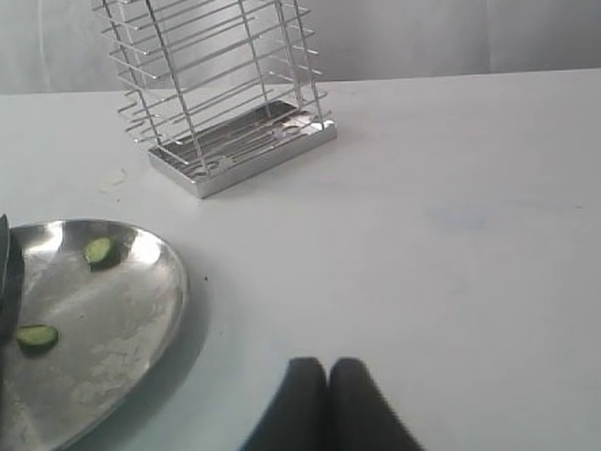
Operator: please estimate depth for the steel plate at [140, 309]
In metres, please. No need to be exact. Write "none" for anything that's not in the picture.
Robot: about 0.43 m
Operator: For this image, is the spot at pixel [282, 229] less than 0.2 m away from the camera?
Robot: nope
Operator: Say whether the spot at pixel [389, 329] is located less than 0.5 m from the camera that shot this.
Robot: yep
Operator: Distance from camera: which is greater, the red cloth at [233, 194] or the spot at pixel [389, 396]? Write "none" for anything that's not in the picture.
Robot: none
